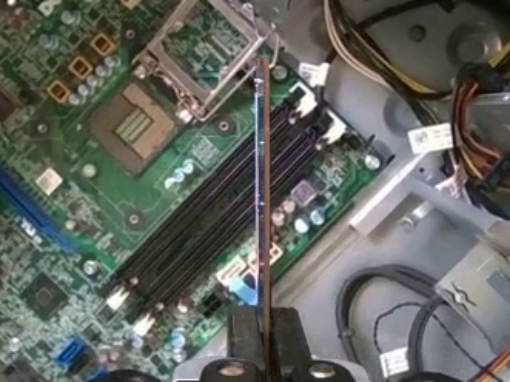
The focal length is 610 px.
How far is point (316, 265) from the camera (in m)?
0.361
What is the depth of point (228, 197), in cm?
34.2
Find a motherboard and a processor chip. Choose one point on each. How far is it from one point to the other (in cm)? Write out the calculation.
Motherboard: at (60, 174), depth ≈ 35.5 cm
Processor chip: at (133, 128), depth ≈ 34.9 cm
Gap in the image plane ≈ 5.1 cm
Depth gap = 35.5 - 34.9 = 0.6 cm
Straight-line distance = √(gap in the image plane² + depth gap²) = √(5.1² + 0.6²) = 5.1 cm
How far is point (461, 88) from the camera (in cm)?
29.4
